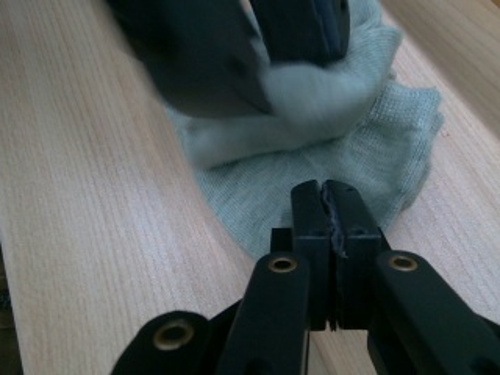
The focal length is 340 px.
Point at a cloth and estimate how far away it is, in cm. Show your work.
Pixel: (263, 152)
Endpoints: (213, 207), (410, 89)
Span in the image = √((410 - 213)² + (207 - 89)²) = 230 px
Physical span ≈ 6.4 cm
Depth = focal length · physical span / span in the image = 340 · 6.4 / 230 = 9.5 cm
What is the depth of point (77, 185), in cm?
12.4
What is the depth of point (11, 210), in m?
0.122
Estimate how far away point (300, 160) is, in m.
0.097
